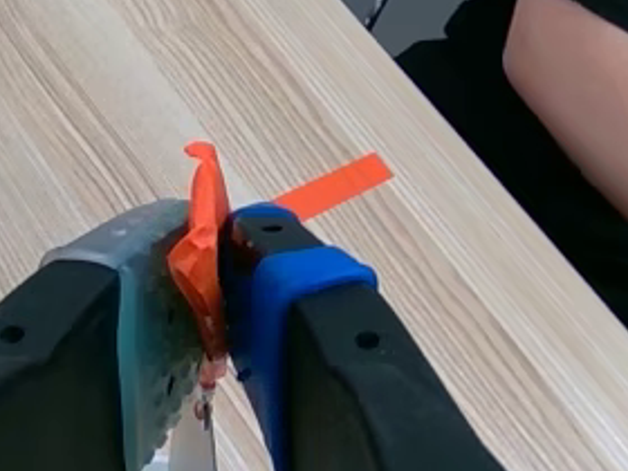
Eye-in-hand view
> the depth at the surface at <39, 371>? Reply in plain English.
Somewhere near 8.3 centimeters.
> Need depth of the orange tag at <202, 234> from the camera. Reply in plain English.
About 11.7 centimeters.
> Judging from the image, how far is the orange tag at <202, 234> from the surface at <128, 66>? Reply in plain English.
They're about 41.9 centimeters apart.
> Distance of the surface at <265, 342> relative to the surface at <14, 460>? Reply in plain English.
Best guess: 3.4 centimeters.
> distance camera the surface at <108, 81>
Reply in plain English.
50.1 centimeters, roughly.
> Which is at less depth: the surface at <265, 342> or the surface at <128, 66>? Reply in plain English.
Pretty sure it's the surface at <265, 342>.
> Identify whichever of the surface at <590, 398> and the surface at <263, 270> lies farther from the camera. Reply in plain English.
Looks like the surface at <590, 398>.
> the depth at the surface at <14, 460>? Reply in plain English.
That's 8.1 centimeters.
